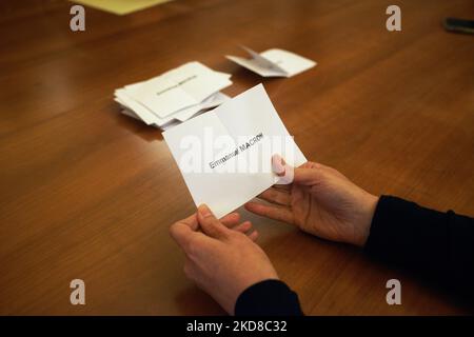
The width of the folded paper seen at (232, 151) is 13.1cm.
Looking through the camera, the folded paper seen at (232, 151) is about 62.8cm away.
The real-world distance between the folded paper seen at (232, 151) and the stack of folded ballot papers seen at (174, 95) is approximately 28.1cm.
